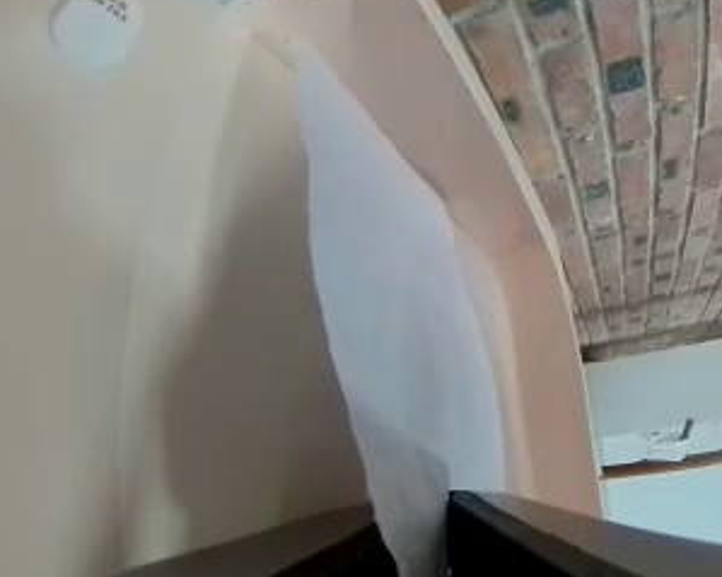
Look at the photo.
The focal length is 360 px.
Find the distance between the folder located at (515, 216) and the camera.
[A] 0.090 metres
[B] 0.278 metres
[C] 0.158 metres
C
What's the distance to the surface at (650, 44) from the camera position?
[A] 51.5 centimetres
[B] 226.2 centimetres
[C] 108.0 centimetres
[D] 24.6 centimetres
D
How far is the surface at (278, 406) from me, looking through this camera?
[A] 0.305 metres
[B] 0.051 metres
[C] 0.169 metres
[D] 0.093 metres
D
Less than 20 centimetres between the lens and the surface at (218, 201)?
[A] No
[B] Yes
B
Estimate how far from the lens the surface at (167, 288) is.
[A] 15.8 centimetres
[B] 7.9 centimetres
B
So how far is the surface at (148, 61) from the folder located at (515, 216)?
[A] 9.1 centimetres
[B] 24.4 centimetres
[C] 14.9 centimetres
C
